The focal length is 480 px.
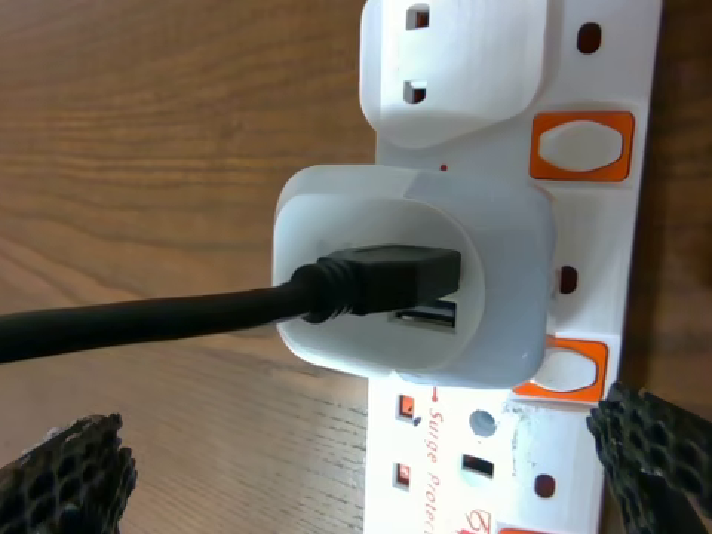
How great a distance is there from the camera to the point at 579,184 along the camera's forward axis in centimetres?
11.2

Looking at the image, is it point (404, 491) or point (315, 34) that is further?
point (315, 34)

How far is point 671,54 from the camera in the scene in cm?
11.9

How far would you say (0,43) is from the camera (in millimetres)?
279

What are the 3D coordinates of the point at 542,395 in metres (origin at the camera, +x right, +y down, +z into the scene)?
(0.047, 0.032, 0.122)

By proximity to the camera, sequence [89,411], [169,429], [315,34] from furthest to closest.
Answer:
[89,411] > [169,429] > [315,34]

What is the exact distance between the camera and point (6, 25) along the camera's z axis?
0.273 m

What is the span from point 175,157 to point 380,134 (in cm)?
12.3

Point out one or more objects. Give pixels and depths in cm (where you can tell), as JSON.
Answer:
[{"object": "white adapter", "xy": [411, 318]}, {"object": "socket", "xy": [611, 74], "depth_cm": 10.6}]

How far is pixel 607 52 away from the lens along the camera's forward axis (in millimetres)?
105

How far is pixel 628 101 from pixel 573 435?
0.080 m

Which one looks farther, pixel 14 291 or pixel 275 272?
pixel 14 291

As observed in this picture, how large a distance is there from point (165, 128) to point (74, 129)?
7.5 cm

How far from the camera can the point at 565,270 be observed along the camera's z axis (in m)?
0.115

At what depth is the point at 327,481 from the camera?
0.637 feet

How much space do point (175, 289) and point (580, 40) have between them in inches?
7.52

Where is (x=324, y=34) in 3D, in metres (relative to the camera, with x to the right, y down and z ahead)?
(-0.011, -0.082, 0.168)

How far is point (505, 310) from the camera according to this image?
92 millimetres
